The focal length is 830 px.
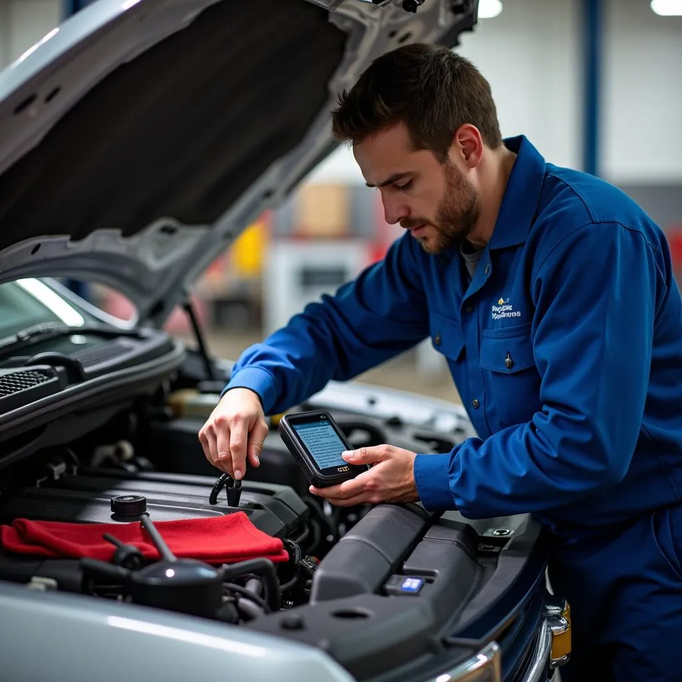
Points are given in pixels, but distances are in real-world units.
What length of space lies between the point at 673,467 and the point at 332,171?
285 inches

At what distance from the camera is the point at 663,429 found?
4.77 feet

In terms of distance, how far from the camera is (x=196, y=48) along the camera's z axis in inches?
61.1

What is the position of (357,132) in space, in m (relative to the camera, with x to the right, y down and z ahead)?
(0.03, -0.37, 1.48)

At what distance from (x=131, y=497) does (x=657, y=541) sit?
93cm

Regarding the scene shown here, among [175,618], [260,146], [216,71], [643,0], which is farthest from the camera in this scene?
[643,0]

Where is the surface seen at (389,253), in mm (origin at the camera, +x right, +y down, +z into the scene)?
(110, -197, 1878)

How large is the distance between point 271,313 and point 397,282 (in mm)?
6333

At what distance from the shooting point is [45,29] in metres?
6.82

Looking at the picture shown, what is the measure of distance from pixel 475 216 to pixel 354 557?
671mm

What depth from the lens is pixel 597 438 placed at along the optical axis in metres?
1.27

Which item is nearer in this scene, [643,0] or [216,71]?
[216,71]

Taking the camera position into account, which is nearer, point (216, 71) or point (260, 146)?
point (216, 71)

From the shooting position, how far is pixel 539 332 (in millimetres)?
1374

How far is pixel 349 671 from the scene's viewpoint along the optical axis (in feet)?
3.26

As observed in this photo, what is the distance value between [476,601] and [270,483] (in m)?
0.70

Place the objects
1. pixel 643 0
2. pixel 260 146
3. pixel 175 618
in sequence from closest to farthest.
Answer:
1. pixel 175 618
2. pixel 260 146
3. pixel 643 0

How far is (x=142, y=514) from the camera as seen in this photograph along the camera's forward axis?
145cm

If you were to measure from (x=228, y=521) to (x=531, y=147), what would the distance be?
87cm

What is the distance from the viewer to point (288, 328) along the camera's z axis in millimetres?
1871

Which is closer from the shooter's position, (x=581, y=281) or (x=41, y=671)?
(x=41, y=671)

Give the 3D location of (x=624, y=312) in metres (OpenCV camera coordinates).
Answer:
(0.44, -0.05, 1.30)

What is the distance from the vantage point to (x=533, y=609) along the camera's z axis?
1385mm
